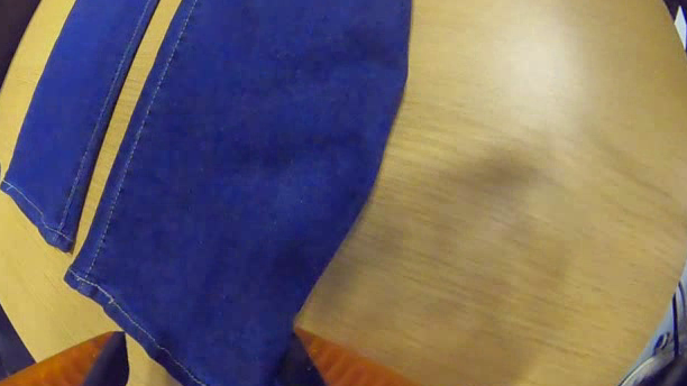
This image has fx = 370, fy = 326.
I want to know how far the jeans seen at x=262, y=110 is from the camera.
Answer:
It's 17.1 cm away.
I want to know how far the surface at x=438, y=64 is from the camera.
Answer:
It's 15.0 cm away.
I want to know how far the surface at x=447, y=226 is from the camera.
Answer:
It's 14.1 cm away.
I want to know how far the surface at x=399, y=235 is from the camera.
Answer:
It's 14.7 cm away.
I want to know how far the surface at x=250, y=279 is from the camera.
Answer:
It's 15.8 cm away.
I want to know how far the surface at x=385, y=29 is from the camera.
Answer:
It's 15.5 cm away.
